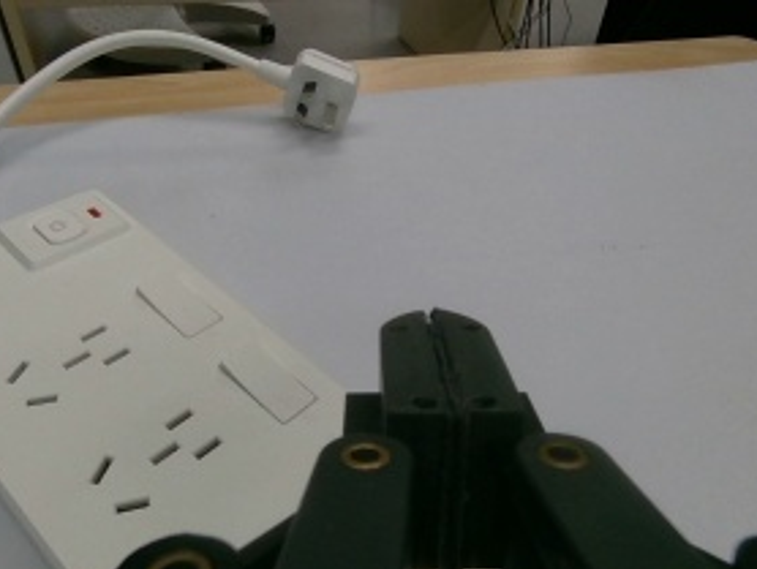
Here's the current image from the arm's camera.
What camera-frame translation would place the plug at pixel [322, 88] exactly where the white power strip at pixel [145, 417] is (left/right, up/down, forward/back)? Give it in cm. left: 3.8 / down: 15.0 / back: 14.4
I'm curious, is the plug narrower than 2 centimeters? Nope.
